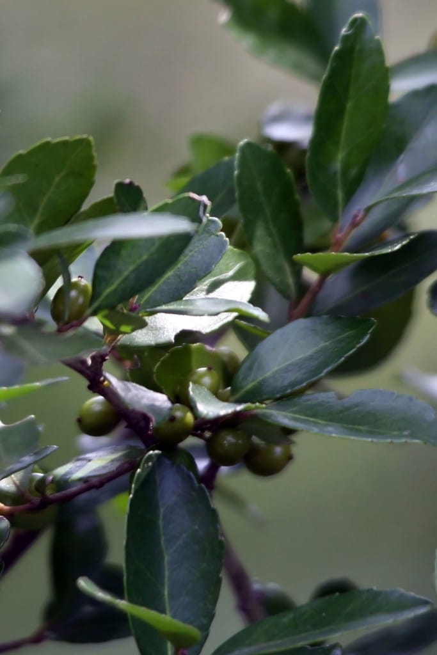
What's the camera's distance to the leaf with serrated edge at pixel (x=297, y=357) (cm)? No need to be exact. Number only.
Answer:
16
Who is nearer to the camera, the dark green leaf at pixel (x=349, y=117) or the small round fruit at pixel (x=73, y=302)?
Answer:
small round fruit
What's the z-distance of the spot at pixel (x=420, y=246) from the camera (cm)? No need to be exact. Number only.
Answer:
19
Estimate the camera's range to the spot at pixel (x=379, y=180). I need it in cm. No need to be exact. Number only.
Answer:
20
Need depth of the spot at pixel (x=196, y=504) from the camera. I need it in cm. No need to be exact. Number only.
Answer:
16
